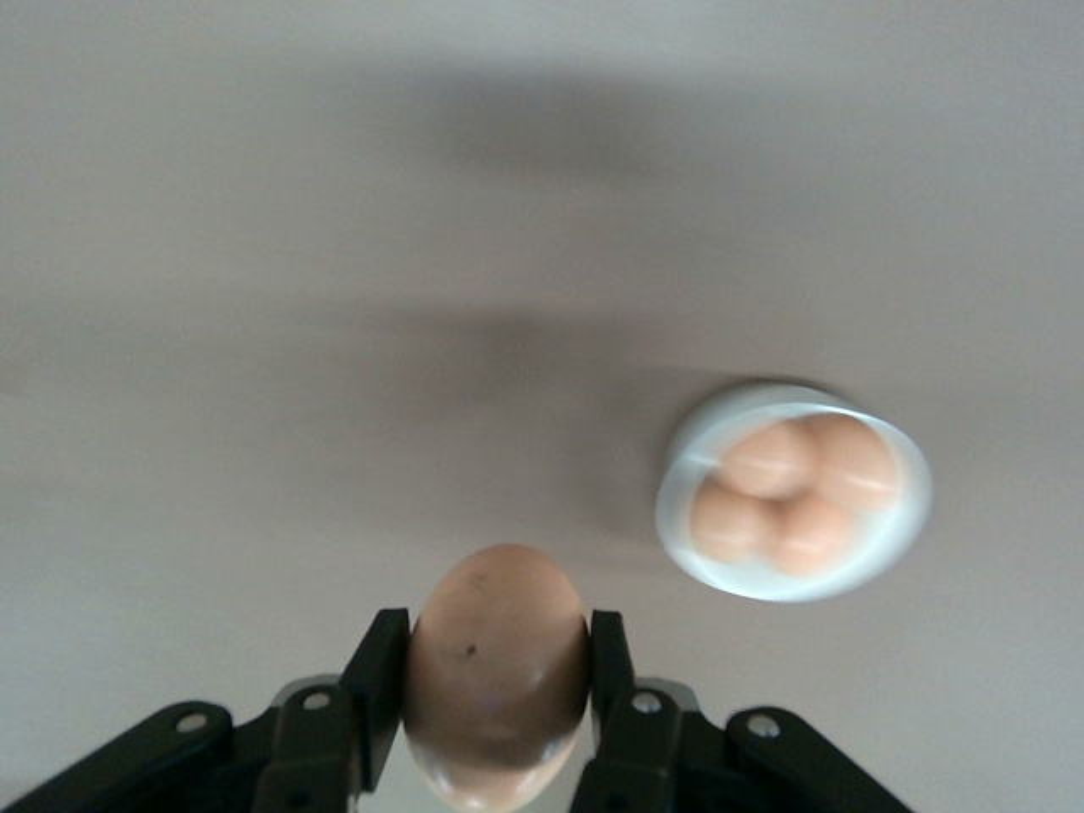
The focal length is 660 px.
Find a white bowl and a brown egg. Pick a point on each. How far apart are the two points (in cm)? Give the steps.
White bowl: pixel (735, 414), depth ≈ 32.1 cm
Brown egg: pixel (769, 464), depth ≈ 30.3 cm
Difference in the image plane ≈ 2.6 cm
Depth difference = 32.1 − 30.3 = 1.8 cm
Straight-line distance = √(difference in the image plane² + depth difference²) = √(2.6² + 1.8²) = 3.2 cm
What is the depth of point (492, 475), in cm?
36.9
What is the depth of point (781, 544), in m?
0.335
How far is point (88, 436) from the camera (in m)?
0.357
